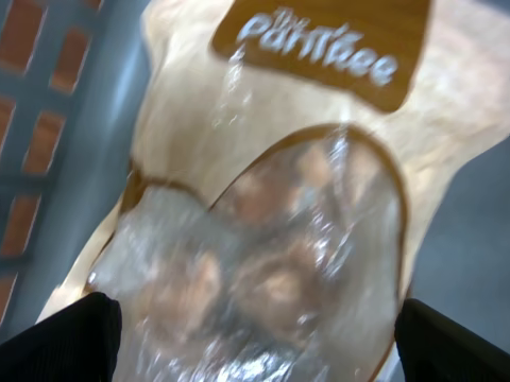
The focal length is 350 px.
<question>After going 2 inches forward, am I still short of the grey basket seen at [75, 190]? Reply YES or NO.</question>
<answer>YES</answer>
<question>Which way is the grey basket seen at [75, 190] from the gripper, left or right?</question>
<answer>left</answer>
